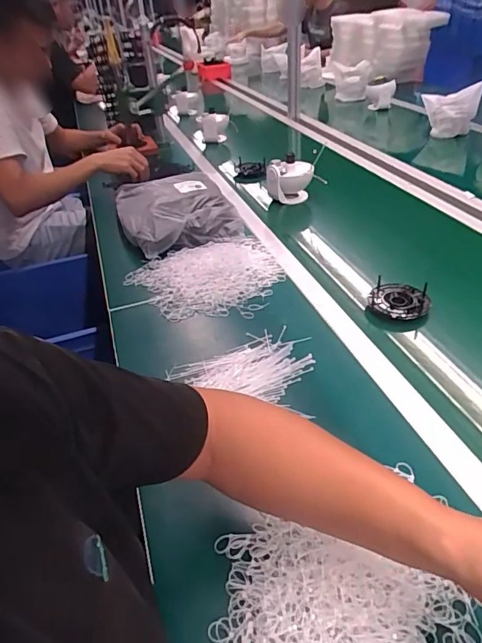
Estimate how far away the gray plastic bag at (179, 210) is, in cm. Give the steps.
Edges: (123, 233), (233, 206)
Physical size ≈ 27.1 cm
Size in pixels = √((233 - 123)² + (233 - 206)²) = 113 px
Focal length ≈ 460 px
Distance from the camera = focal length · physical size / size in pixels = 460 · 27.1 / 113 = 110.3 cm
